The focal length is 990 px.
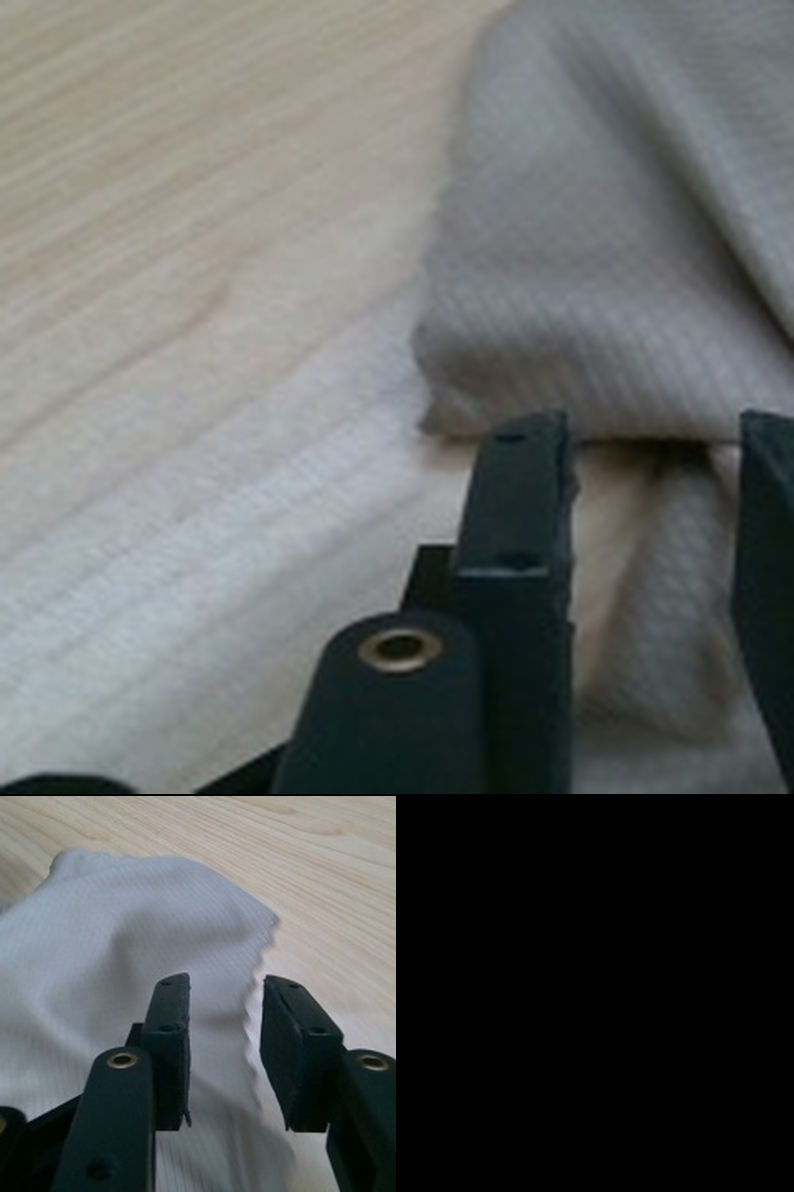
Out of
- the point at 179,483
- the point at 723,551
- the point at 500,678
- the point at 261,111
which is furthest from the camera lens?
the point at 261,111

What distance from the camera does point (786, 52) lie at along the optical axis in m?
0.152

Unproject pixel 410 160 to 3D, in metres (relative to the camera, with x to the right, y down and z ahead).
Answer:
(0.003, -0.039, 0.164)

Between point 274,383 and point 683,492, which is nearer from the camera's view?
point 683,492

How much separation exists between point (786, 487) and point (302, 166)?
0.106 meters

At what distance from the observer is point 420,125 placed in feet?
0.549

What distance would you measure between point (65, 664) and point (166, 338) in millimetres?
48

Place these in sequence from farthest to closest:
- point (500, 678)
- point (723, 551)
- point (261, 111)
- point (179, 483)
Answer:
point (261, 111) > point (179, 483) > point (723, 551) > point (500, 678)

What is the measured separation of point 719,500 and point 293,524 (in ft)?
0.188

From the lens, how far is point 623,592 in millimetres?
116

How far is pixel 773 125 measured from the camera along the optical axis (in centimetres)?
13.3

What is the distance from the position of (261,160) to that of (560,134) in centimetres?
4.9

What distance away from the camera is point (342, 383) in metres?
0.146

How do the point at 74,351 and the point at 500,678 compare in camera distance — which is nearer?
the point at 500,678

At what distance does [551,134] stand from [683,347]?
1.97 inches

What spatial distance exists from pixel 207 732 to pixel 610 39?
0.374 feet

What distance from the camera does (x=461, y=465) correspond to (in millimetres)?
139

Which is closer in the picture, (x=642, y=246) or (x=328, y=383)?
(x=642, y=246)

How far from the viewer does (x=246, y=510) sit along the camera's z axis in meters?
0.138

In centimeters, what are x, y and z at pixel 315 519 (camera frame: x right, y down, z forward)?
(-1.1, 1.7, 13.7)

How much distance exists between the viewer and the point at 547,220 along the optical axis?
0.131m

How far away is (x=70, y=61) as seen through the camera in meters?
0.173

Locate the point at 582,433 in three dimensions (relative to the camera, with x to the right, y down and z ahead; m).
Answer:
(0.024, 0.005, 0.123)
